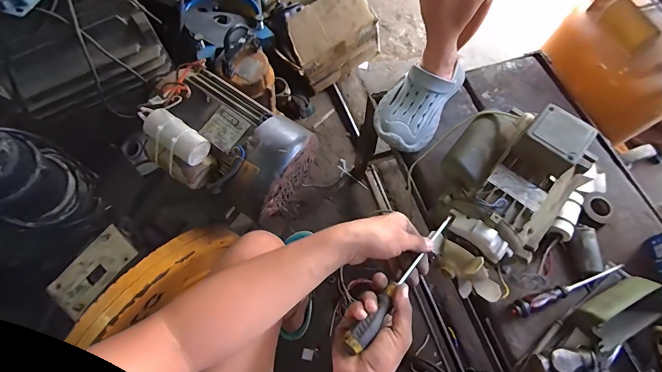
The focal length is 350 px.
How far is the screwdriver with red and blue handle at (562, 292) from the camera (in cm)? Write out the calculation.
Edge pixels: (512, 312), (622, 264)
Real span: about 20.9 cm
Span in pixels = sqrt((622 - 512)^2 + (312 - 264)^2) = 120 px
Depth = focal length * real span / span in pixels = 350 * 20.9 / 120 = 61.0 cm
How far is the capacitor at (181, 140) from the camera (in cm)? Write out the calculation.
Edge pixels: (147, 115), (205, 157)
Real span: about 11.5 cm
Span in pixels = sqrt((205 - 147)^2 + (157 - 115)^2) = 72 px
Depth = focal length * real span / span in pixels = 350 * 11.5 / 72 = 55.9 cm
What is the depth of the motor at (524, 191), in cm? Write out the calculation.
Edge pixels: (497, 110), (497, 301)
Real span: about 29.9 cm
Span in pixels = 301 - 110 = 191 px
Depth = focal length * real span / span in pixels = 350 * 29.9 / 191 = 54.8 cm
